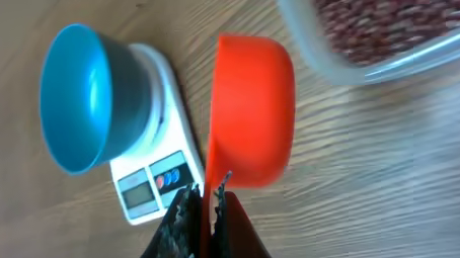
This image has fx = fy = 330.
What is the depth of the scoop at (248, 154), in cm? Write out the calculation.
Physical span ≈ 2.6 cm
Edges: (209, 151), (288, 158)
Span in pixels = √((288 − 209)² + (158 − 151)²) = 79 px
Distance from the camera = focal length × physical span / span in pixels = 330 × 2.6 / 79 = 10.9 cm
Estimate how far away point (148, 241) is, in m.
0.431
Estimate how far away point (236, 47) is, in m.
0.114
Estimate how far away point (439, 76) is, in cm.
23.2
